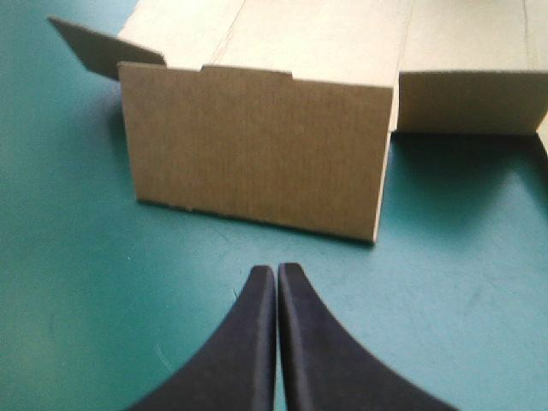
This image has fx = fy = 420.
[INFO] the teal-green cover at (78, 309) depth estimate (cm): 23.9
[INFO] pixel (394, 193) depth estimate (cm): 28.0
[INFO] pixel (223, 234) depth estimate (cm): 26.3
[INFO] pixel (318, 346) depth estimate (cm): 7.6
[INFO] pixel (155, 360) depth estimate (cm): 21.8
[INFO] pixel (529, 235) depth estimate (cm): 26.2
